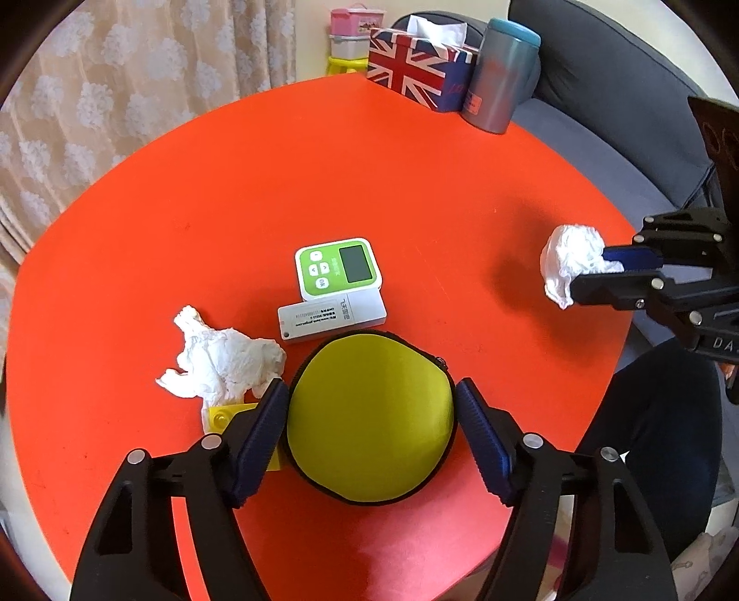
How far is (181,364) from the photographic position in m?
0.12

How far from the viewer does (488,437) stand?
0.256 feet

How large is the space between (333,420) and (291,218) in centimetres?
14.3

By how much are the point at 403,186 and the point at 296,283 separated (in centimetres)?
12.1

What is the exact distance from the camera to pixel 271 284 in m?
0.16

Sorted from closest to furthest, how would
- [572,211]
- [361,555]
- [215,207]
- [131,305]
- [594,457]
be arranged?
1. [594,457]
2. [361,555]
3. [131,305]
4. [215,207]
5. [572,211]

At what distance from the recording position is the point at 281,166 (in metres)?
0.22

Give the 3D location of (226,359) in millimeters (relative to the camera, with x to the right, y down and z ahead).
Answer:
(-71, 22, 123)

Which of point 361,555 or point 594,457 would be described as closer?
point 594,457

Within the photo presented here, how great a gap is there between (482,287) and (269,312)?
13.4 centimetres

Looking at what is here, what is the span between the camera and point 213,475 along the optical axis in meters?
0.06

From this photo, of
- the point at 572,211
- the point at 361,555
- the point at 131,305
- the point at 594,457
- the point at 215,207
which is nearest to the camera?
the point at 594,457

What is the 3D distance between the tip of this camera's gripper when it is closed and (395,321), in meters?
0.04

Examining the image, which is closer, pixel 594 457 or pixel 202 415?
pixel 594 457

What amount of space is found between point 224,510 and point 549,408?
0.17 meters

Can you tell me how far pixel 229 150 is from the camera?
227 mm

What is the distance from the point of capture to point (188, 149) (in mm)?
230

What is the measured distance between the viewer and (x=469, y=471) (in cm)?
12.5

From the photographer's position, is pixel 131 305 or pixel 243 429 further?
pixel 131 305

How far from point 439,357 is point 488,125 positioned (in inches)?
12.17

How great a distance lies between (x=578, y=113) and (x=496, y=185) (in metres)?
0.76

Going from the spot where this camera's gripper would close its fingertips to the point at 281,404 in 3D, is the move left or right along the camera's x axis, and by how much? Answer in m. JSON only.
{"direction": "left", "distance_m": 0.036}

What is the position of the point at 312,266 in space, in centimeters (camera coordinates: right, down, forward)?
(-3.5, -2.7, 16.3)

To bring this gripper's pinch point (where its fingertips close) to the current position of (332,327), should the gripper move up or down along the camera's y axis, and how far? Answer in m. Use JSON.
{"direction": "up", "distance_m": 0.028}

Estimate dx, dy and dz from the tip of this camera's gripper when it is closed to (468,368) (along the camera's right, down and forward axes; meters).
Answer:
(0.054, -0.004, 0.020)

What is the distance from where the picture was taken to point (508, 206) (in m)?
0.22

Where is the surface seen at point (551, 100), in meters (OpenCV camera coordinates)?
(0.557, -0.665, 0.564)
